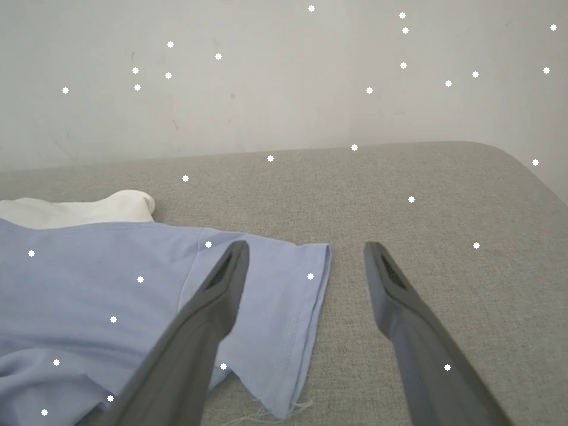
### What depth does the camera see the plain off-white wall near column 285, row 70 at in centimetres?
50.7 centimeters.

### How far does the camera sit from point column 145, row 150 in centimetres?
63.8 centimeters.

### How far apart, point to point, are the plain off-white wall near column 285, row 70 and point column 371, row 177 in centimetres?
26.9 centimeters.

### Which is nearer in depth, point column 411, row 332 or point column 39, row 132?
Point column 411, row 332.

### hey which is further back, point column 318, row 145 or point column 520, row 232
Point column 318, row 145.

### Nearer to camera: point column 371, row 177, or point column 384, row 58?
Point column 371, row 177.

